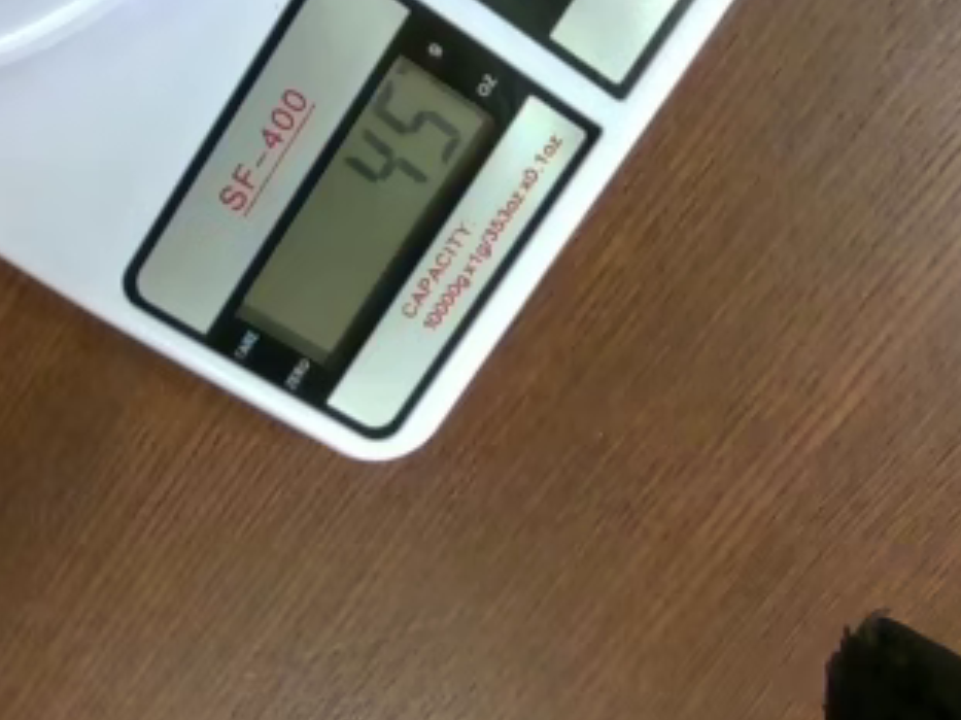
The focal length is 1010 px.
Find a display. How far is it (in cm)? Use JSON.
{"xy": [421, 125], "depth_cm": 16.9}
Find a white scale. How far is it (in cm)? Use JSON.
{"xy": [276, 94], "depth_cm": 16.6}
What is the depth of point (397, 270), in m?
0.175
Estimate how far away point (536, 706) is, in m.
0.212
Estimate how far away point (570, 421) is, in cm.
19.9
